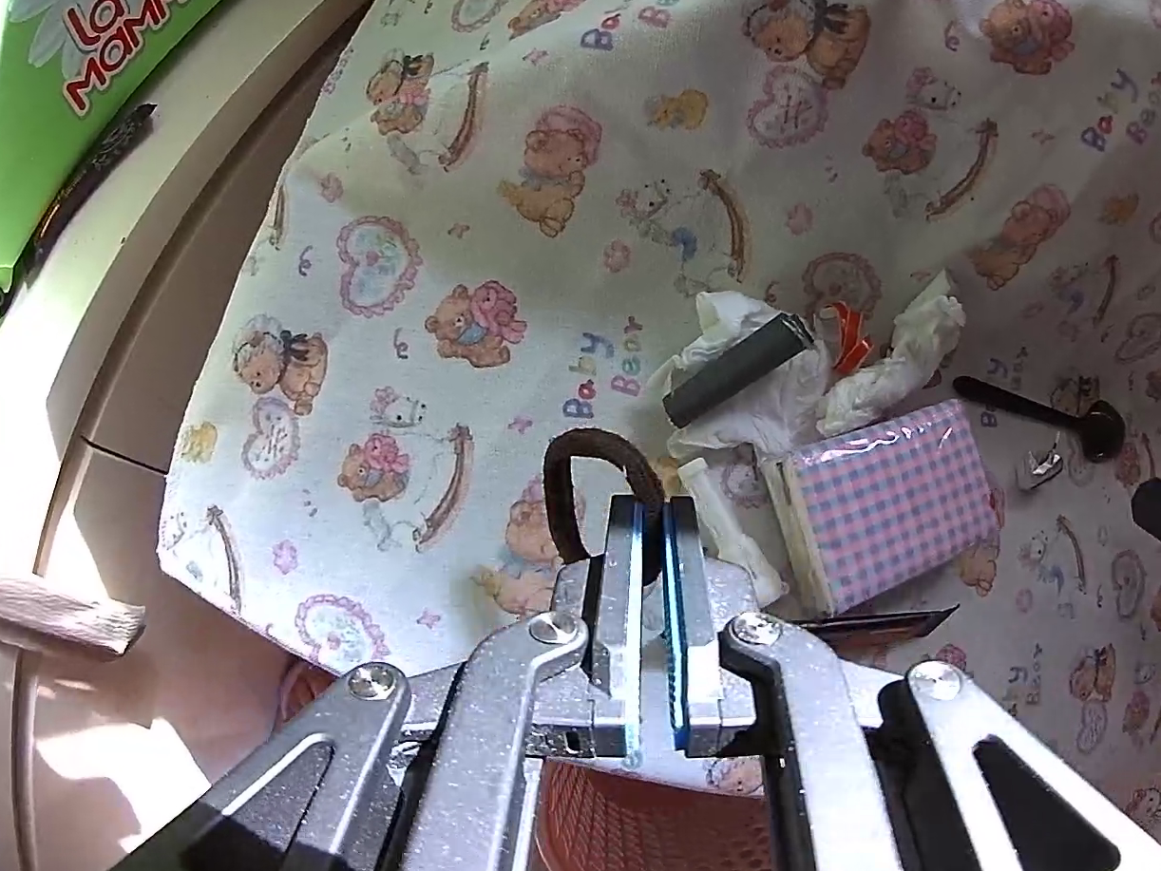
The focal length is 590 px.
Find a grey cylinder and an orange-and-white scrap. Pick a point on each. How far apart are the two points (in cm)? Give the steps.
Grey cylinder: pixel (733, 366), depth ~ 17.8 cm
Orange-and-white scrap: pixel (852, 337), depth ~ 19.0 cm
Gap in the image plane ~ 4.5 cm
Depth gap = 19.0 - 17.8 = 1.2 cm
Total distance = sqrt(gap in the image plane**2 + depth gap**2) = sqrt(4.5**2 + 1.2**2) = 4.7 cm
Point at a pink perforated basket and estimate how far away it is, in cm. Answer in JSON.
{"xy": [648, 850], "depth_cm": 39.2}
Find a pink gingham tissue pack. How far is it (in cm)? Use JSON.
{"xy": [895, 499], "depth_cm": 16.6}
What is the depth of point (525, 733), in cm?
6.0
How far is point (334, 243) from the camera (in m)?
0.187
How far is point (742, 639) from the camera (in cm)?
7.9
